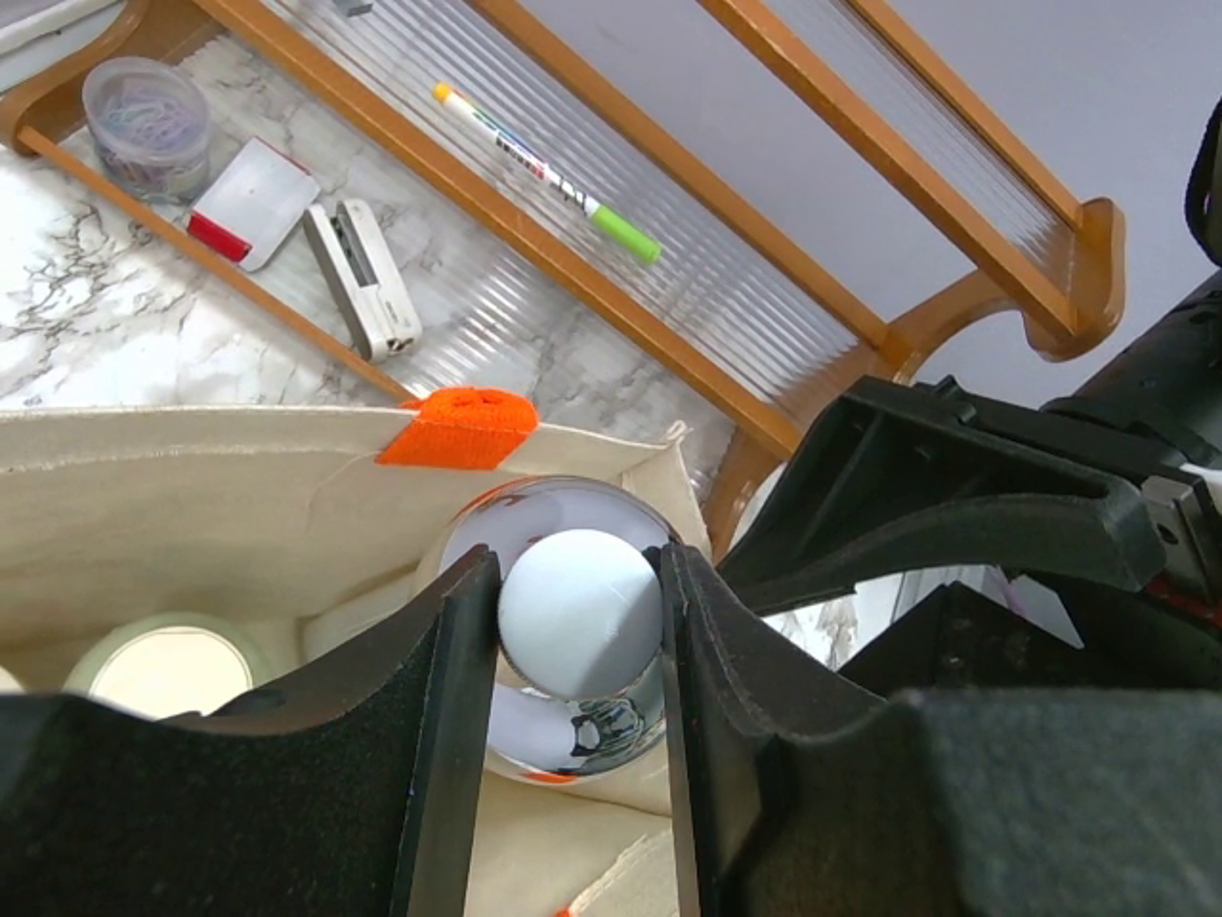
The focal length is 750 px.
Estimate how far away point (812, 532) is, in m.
0.21
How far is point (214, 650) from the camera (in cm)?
24.9
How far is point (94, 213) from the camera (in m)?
0.43
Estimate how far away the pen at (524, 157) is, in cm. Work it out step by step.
Actual size ≈ 14.2 cm
Edge pixels: (433, 88), (657, 257)
Size in the image = √((657 - 433)² + (257 - 88)²) = 281 px
Distance from the camera = focal length × actual size / size in the image = 750 × 14.2 / 281 = 37.9 cm
